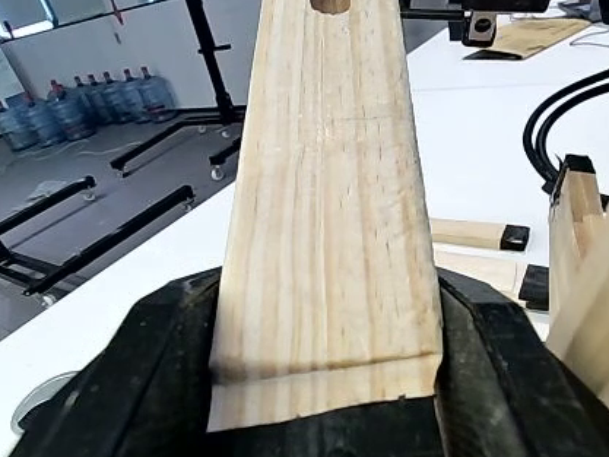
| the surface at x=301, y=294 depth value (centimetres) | 8.0 |
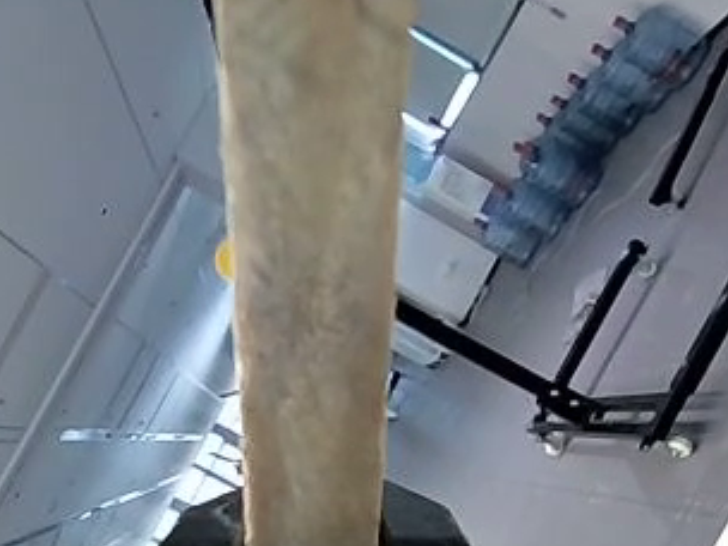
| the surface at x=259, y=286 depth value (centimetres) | 6.3 |
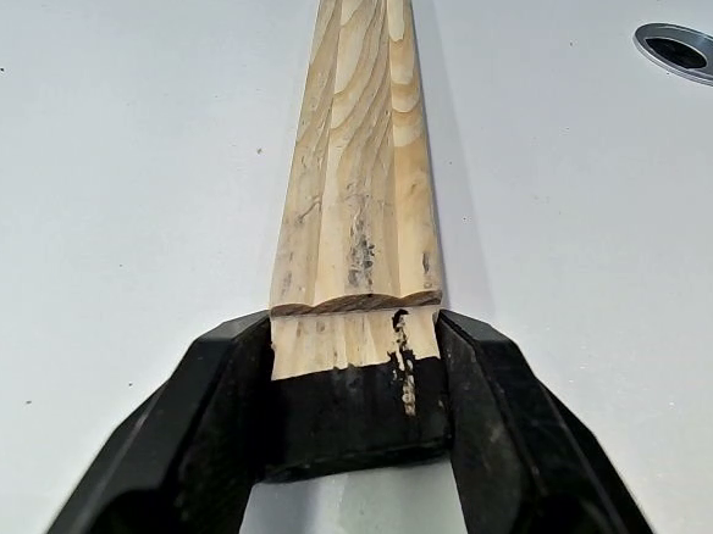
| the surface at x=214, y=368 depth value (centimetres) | 6.5 |
